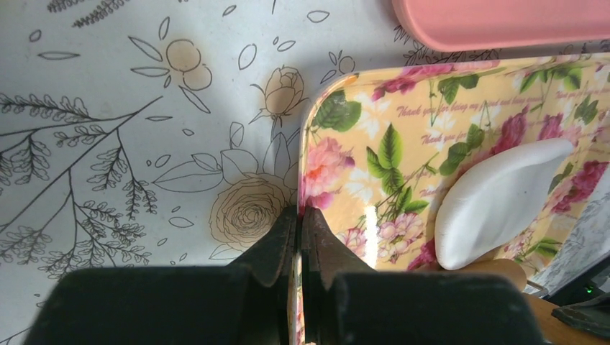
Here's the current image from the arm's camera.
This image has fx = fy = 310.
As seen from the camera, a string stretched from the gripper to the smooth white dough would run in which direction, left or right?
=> right
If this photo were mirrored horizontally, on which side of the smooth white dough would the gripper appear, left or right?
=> right
